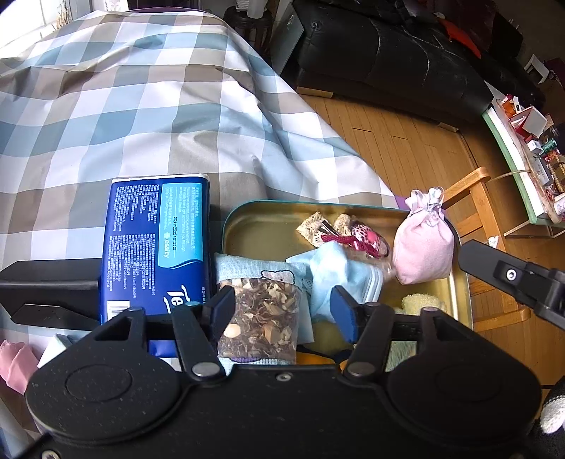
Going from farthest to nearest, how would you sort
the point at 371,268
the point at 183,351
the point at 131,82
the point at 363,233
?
the point at 131,82 > the point at 363,233 > the point at 371,268 > the point at 183,351

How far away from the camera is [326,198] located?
0.363m

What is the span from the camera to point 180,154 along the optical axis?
11.67 inches

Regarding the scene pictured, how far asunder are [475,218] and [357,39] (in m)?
0.737

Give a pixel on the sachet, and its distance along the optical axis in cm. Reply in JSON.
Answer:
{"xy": [261, 317], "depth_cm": 19.1}

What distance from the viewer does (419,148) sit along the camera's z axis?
1017 mm

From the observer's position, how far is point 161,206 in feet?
0.682

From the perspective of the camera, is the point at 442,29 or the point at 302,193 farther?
the point at 442,29

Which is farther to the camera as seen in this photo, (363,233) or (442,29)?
(442,29)

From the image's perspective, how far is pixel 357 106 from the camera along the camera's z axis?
40.06 inches

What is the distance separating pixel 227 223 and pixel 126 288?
116 millimetres

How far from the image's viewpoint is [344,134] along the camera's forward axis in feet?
3.046

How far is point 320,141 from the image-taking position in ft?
1.243

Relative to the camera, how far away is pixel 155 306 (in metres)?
0.177

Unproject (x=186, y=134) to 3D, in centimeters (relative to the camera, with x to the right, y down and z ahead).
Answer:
(-12.4, -12.2, 30.3)

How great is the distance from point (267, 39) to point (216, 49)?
2.366 feet

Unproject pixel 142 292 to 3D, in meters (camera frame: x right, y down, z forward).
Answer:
(-0.110, 0.048, 0.178)

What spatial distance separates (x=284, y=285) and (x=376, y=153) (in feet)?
2.865
